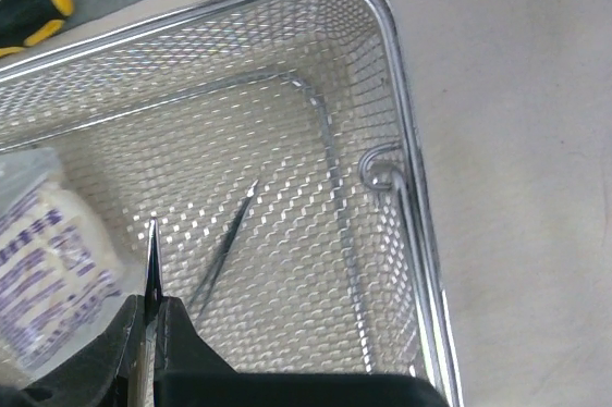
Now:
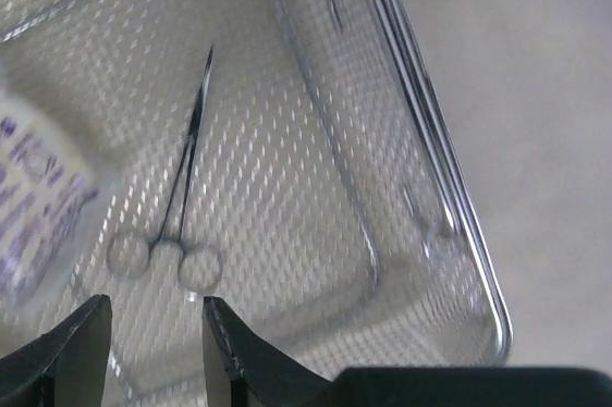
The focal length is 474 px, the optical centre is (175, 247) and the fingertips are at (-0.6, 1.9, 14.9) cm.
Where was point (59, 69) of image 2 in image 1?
[114, 166]
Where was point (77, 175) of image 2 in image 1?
[106, 271]
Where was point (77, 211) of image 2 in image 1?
[100, 301]
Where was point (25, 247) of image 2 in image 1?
[47, 323]
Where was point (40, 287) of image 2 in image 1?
[53, 357]
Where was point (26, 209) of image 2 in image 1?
[54, 292]
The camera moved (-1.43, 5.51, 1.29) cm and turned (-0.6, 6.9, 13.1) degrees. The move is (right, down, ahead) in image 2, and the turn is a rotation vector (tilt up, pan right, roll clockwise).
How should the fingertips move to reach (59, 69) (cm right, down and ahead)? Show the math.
In image 1: (114, 166)
Lens distortion: small
Corrected for the turn = (114, 166) rotated by (0.6, -6.9, -13.1) degrees = (37, 182)
Shift in y = 182 - 69 = 113 px
Pixels from centre = 182 - 247 = -65 px
Depth = (focal length * move down - pixels from centre * move ahead) / shift = (474 * 5.51 - (-65) * 1.29) / 113 = (2611.74 - (-83.85)) / 113 = 2695.59 / 113 = 23.9 cm
Right of the camera = (x - centre x) * depth / focal length = (59 - 175) * 23.9 / 474 = -5.8 cm
Down from the camera = (y - centre y) * depth / focal length = (69 - 247) * 23.9 / 474 = -9.0 cm
From the fingertips = (right, down, depth) - fingertips = (-5.8, -9.0, 23.9) - (-0.6, 1.9, 14.9) = (-5.2, -10.9, 9.0) cm
Between the fingers? no
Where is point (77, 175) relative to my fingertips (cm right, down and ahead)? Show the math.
In image 1: (106, 271)
Lens distortion: small
Corrected for the turn = (106, 271) rotated by (0.6, -6.9, -13.1) degrees = (54, 289)
Shift in y = 289 - 175 = 114 px
Pixels from centre = 289 - 247 = 42 px
Depth = (focal length * move down - pixels from centre * move ahead) / shift = (474 * 5.51 - 42 * 1.29) / 114 = (2611.74 - 54.18) / 114 = 2557.56 / 114 = 22.4 cm
Right of the camera = (x - centre x) * depth / focal length = (77 - 175) * 22.4 / 474 = -4.6 cm
Down from the camera = (y - centre y) * depth / focal length = (175 - 247) * 22.4 / 474 = -3.4 cm
From the fingertips = (right, down, depth) - fingertips = (-4.6, -3.4, 22.4) - (-0.6, 1.9, 14.9) = (-4.0, -5.3, 7.5) cm
Between the fingers? no
